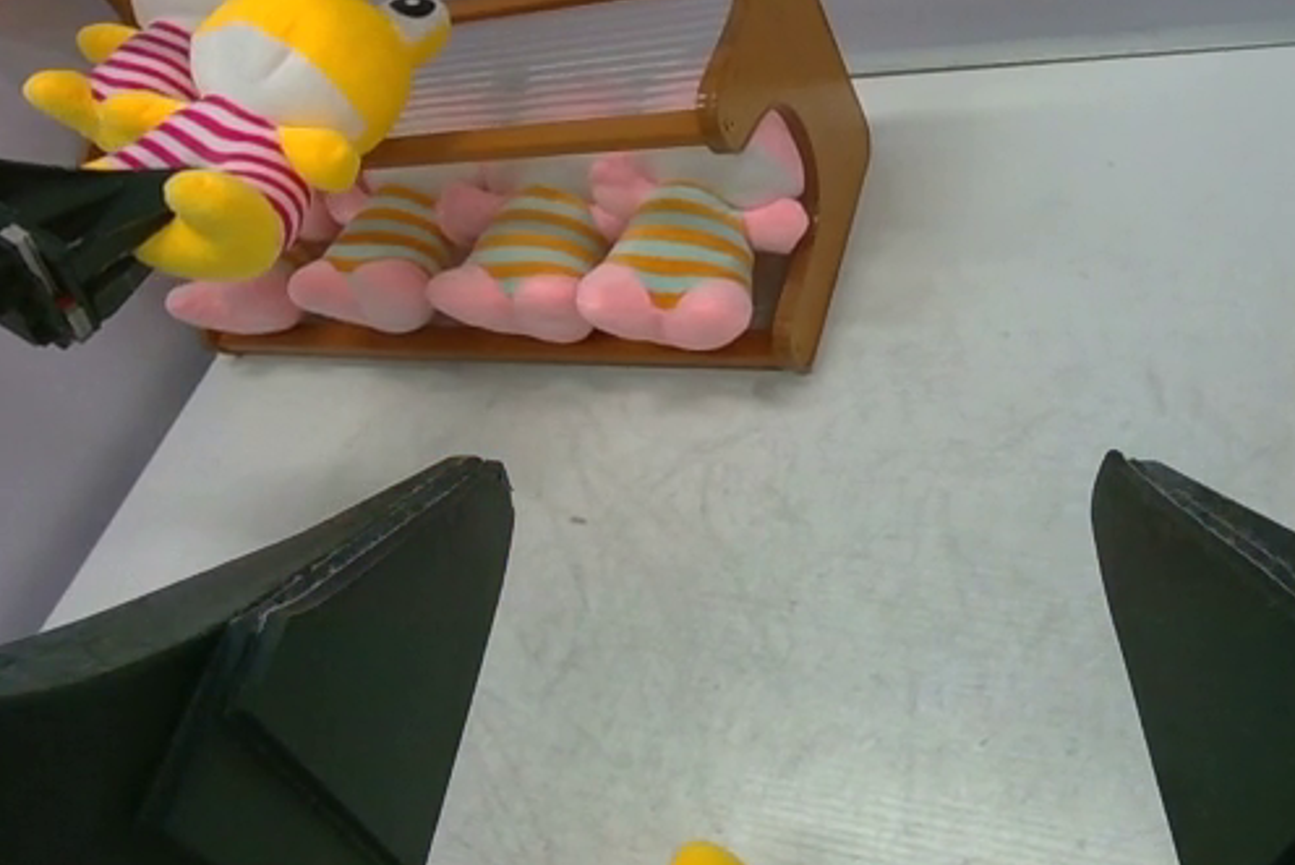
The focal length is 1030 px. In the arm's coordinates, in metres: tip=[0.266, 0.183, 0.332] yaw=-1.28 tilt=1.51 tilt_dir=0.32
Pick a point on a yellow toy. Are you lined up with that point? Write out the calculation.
Yellow toy: at (304, 66)
Going straight down, the gripper lands at: (1098, 861)
Offset right in the image ≈ -0.292 m
Offset up in the image ≈ 0.329 m
Image right, in the arm's axes = (cos(yaw), sin(yaw)) = (cos(-1.28), sin(-1.28)) = (0.287, -0.958)
Image up, in the arm's axes = (-sin(yaw), cos(yaw)) = (0.958, 0.287)
Move = offset right · image right + offset up · image up = -0.292 · (0.287, -0.958) + 0.329 · (0.958, 0.287) = (0.231, 0.374) m
New position = tip + move = (0.266, 0.183) + (0.231, 0.374) = (0.497, 0.557) m
Length of the move = √(0.231² + 0.374²) = 0.440 m
Lined up (within 0.02 m)? 0.440 ≥ 0.02, so no
